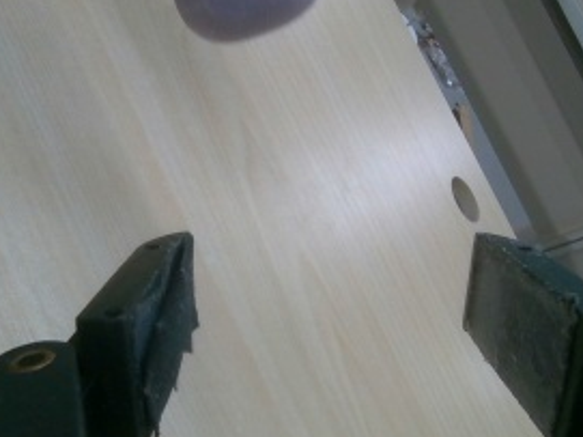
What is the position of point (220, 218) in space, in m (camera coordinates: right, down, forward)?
(-0.037, 0.000, 0.247)

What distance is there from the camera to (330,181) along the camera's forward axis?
32.8 centimetres

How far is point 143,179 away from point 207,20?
8.8 cm

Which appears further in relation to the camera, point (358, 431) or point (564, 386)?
point (358, 431)

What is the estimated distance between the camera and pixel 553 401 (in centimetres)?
7.5

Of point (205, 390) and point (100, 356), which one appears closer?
point (100, 356)

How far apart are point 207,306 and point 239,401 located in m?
0.046

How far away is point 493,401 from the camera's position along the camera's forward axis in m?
0.377

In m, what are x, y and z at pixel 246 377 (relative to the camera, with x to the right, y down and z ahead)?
(-0.022, 0.076, 0.221)

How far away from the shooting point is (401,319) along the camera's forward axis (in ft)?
1.075

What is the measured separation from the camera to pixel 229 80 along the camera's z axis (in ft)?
0.957

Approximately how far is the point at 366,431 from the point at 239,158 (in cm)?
17.3

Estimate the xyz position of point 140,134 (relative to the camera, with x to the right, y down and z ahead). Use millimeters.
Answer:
(-74, -41, 230)

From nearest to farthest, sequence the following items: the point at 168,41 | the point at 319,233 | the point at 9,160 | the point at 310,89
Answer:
the point at 9,160 → the point at 168,41 → the point at 319,233 → the point at 310,89

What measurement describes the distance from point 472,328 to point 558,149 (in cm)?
155.2

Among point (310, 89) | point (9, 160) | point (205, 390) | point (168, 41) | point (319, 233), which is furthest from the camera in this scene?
point (310, 89)

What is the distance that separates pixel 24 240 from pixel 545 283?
173 millimetres

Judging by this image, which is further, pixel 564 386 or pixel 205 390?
pixel 205 390

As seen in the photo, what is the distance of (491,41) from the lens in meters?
1.511

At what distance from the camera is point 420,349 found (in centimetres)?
33.1

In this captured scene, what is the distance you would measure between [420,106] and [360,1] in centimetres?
12.3

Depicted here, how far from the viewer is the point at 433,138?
0.482 meters

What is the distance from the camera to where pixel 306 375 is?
24.8 cm
